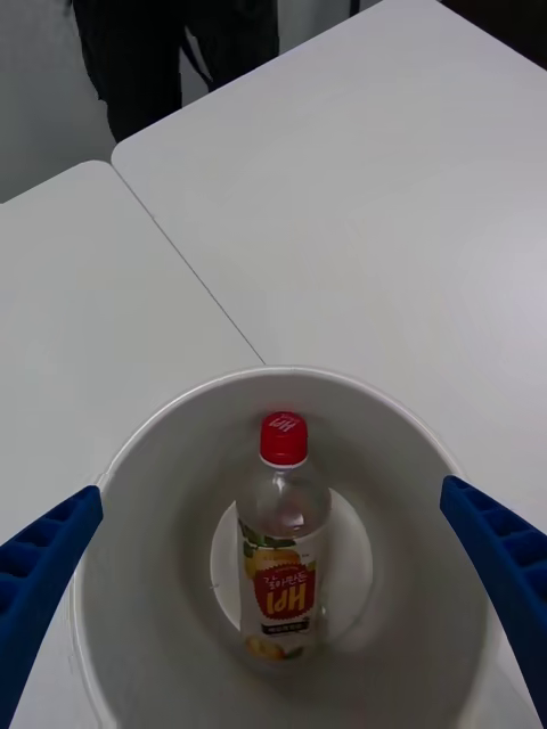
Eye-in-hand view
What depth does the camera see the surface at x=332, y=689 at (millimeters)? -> 298
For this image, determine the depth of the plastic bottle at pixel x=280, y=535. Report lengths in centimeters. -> 29.3
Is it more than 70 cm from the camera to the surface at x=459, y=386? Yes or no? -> No.
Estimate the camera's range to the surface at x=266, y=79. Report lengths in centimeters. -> 69.4
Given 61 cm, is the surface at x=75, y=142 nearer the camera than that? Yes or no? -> No.
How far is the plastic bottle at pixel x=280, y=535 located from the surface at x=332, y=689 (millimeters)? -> 113
